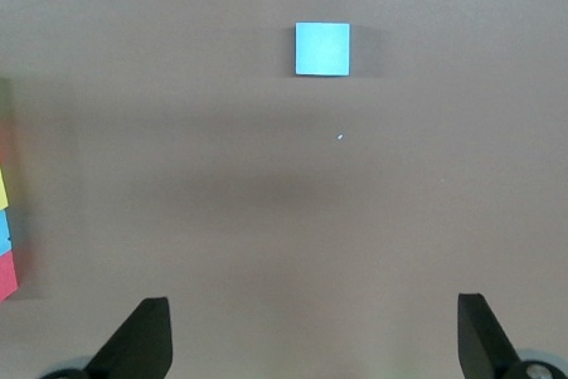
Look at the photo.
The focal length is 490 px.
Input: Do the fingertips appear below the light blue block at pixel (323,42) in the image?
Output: yes
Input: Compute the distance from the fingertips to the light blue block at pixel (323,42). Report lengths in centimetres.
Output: 41.9
